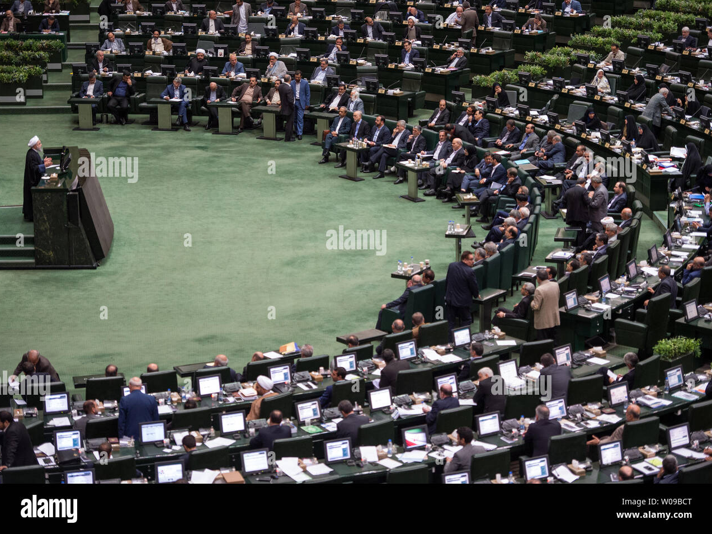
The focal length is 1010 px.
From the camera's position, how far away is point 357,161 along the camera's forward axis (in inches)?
903

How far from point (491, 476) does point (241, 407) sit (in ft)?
11.5

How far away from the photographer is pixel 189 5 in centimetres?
3170

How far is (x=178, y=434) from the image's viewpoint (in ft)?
38.6

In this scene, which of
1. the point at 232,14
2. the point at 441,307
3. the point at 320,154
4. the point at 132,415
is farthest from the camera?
the point at 232,14

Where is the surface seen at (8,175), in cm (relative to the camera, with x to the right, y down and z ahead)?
(-772, -204, 2236)

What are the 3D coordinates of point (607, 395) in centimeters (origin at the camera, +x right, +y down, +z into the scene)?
(307, 157, 1230)

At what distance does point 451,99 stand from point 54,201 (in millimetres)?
12747

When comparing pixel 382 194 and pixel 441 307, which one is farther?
pixel 382 194

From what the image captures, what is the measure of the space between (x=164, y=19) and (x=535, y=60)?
37.4ft

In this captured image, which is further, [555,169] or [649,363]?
[555,169]

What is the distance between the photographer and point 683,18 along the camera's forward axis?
2859 centimetres

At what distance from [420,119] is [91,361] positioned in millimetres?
13693

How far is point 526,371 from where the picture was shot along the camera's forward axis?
13148mm

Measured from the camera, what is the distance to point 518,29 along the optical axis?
29.5 meters

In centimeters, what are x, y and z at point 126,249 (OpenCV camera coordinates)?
(-426, -32, 1864)

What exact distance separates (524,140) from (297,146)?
20.2 ft

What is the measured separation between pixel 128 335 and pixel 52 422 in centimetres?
349

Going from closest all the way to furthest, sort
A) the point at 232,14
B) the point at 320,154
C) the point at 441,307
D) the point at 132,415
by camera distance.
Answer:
the point at 132,415
the point at 441,307
the point at 320,154
the point at 232,14

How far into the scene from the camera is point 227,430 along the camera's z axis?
11.8m

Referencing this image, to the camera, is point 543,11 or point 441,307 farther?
point 543,11

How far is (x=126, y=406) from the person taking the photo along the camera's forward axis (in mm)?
11751

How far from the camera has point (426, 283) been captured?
15.5 metres
